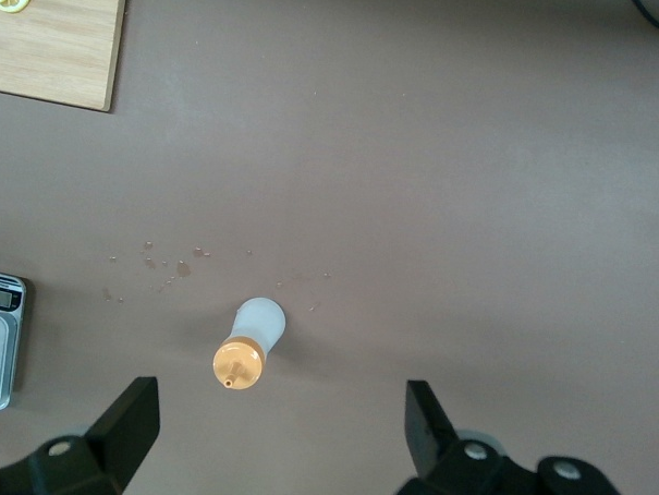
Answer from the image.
range to the bottle at x=260, y=320 from gripper tips:
383 millimetres
